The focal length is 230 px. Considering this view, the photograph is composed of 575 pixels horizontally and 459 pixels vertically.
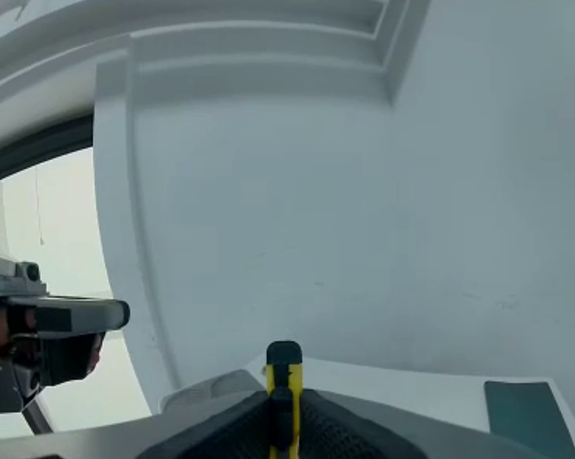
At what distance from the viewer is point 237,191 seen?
2.382 feet

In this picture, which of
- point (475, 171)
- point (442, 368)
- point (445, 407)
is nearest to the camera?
point (445, 407)

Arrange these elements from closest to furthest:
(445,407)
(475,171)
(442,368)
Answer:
(445,407), (475,171), (442,368)

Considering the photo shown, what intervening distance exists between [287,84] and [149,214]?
63.2cm

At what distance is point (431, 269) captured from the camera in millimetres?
733

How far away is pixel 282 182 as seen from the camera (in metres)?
0.762

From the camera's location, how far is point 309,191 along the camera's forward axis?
78.1 centimetres

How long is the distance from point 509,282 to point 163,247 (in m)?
0.974

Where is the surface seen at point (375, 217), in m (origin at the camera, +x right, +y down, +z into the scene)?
(0.323, -0.049, 0.837)

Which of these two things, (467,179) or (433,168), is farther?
(433,168)

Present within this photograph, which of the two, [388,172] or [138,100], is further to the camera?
[388,172]

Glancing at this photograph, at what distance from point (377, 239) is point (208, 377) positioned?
0.773 metres

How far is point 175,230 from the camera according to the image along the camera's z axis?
674 millimetres

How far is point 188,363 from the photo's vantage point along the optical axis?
0.648m

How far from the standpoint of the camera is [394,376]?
1.507 ft

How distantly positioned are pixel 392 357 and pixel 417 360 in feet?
0.343

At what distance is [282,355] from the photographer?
4.03 inches

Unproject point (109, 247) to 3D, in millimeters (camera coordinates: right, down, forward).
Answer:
(-514, 33, 587)

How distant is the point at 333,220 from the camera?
796mm

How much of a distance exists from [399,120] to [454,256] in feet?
1.829

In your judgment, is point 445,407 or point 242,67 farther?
point 242,67

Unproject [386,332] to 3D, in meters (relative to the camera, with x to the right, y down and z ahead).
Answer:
(0.400, 0.401, 0.827)

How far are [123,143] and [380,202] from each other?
872 mm
